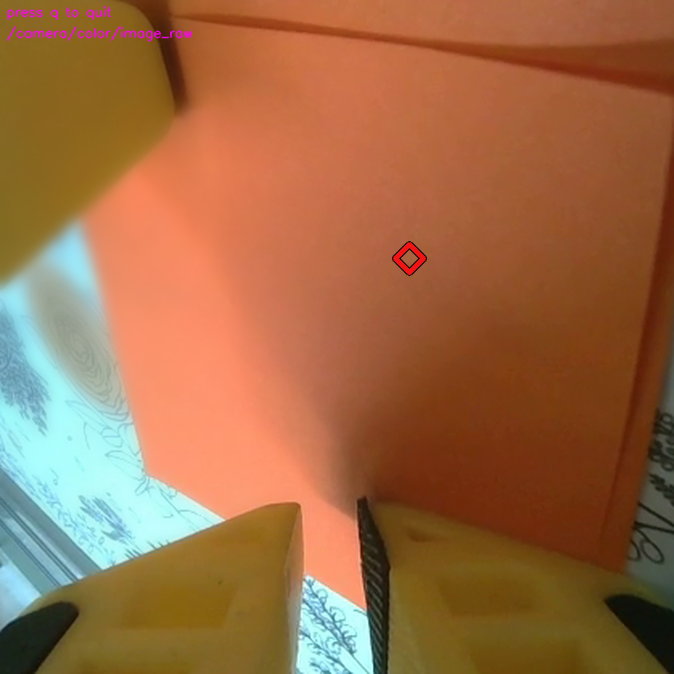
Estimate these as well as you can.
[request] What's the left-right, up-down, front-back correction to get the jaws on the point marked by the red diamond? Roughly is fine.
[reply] Right 0 in, then up 2 in, then back 0 in
